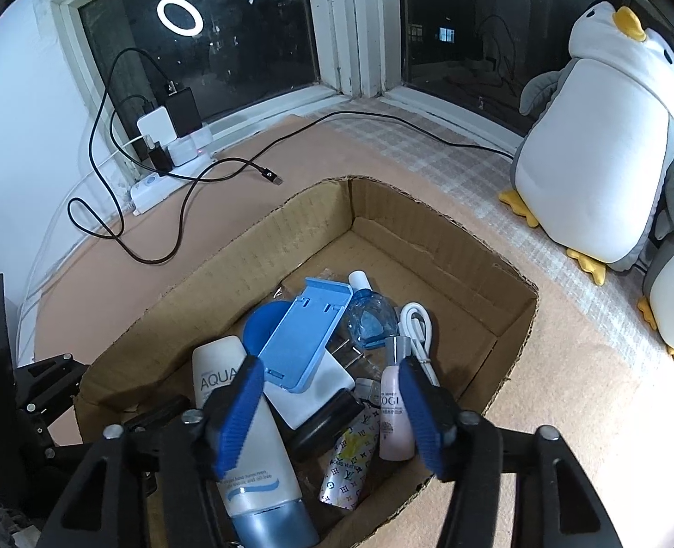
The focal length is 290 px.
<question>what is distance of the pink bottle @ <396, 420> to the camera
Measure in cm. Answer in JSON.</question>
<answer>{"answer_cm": 13.6}</answer>
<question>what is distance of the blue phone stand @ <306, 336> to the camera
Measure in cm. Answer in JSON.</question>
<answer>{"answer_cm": 17.0}</answer>
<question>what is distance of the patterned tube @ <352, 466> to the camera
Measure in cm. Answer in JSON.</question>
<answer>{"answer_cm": 13.4}</answer>
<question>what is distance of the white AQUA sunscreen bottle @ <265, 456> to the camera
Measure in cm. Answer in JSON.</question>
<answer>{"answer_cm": 12.5}</answer>
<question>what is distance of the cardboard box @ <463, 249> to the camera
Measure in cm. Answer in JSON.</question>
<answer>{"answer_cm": 17.1}</answer>
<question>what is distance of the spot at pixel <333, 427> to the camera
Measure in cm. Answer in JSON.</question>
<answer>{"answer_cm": 14.4}</answer>
